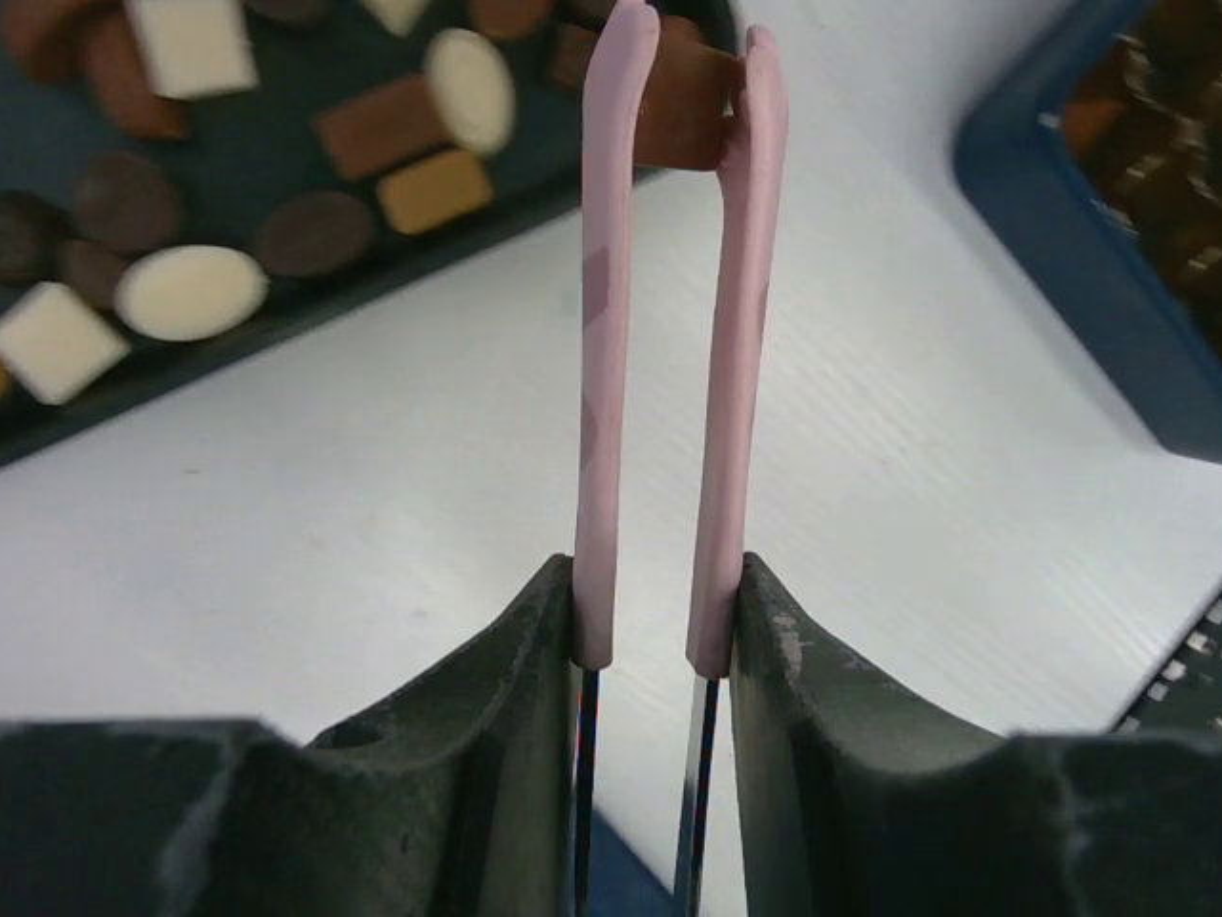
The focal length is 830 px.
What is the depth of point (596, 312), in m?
0.12
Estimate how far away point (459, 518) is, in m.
0.30
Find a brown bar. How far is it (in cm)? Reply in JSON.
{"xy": [380, 128], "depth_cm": 25.4}
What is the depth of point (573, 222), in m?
0.29
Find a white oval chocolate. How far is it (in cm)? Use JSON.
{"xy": [189, 295], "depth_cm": 24.9}
